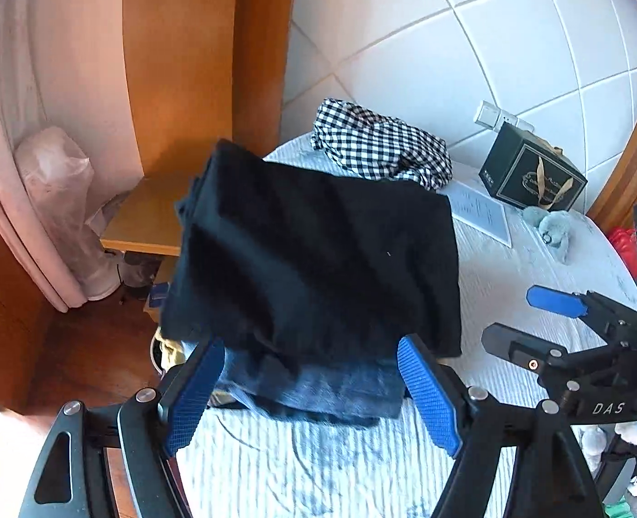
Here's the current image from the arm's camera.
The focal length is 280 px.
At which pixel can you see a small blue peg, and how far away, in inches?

not in this picture

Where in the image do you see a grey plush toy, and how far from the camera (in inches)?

column 549, row 226, 19.6 inches

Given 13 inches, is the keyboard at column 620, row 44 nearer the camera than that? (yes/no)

not in frame

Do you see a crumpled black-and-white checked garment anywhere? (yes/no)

yes

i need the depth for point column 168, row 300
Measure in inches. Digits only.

6.7

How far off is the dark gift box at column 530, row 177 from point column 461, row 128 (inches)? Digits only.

12.9

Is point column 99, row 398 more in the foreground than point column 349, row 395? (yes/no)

no

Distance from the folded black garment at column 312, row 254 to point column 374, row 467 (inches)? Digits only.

8.2

